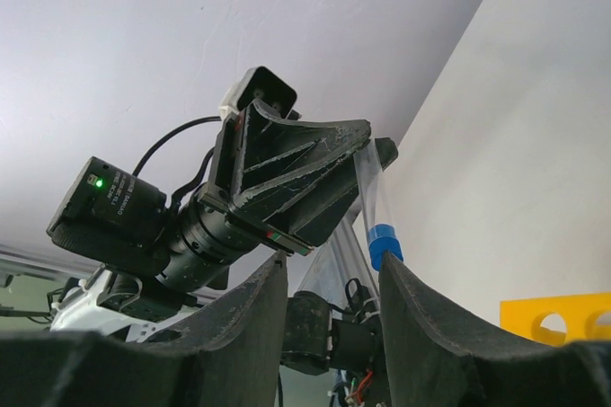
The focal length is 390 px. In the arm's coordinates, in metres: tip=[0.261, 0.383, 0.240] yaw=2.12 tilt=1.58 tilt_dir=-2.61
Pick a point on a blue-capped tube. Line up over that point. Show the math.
Blue-capped tube: pixel (377, 219)
Going straight down, the gripper lands at: (578, 330)
Offset right in the picture ~ 0.011 m, ignoring height (the point only appears left of the landing spot because of the viewpoint)
Offset up in the picture ~ 0.018 m
Picture right, in the arm's axes = (cos(yaw), sin(yaw)) = (cos(2.12), sin(2.12)) = (-0.522, 0.853)
Picture up, in the arm's axes = (-sin(yaw), cos(yaw)) = (-0.853, -0.522)
Move = offset right * picture right + offset up * picture up = 0.011 * (-0.522, 0.853) + 0.018 * (-0.853, -0.522) = (-0.021, 0.000) m
Goal = tip + move = (0.261, 0.383) + (-0.021, 0.000) = (0.240, 0.383) m
Distance to move = sqrt((-0.021)**2 + 0.000**2) = 0.021 m
Lined up already (within 0.02 m)? 0.021 >= 0.02, so no
